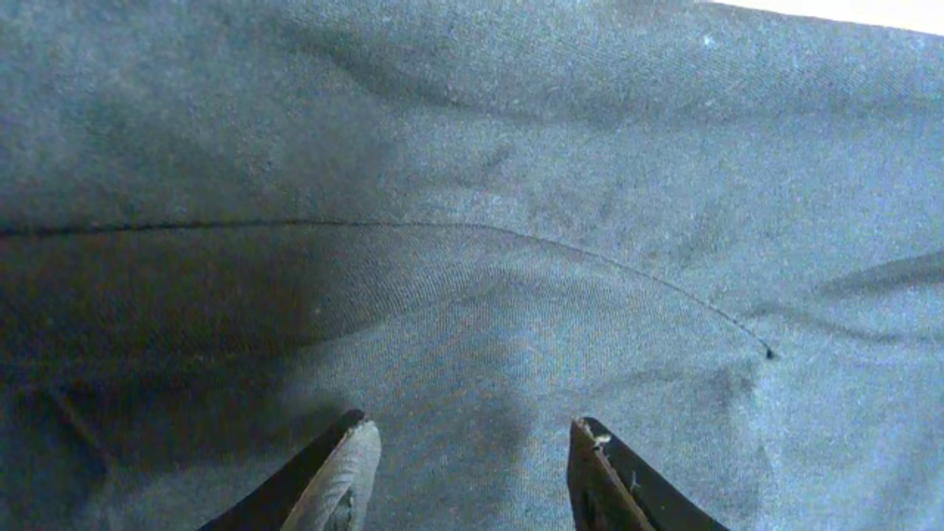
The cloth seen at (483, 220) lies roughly 51 millimeters from the fingertips.
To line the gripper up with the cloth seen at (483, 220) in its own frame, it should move 3 millimeters right and 30 millimeters up.
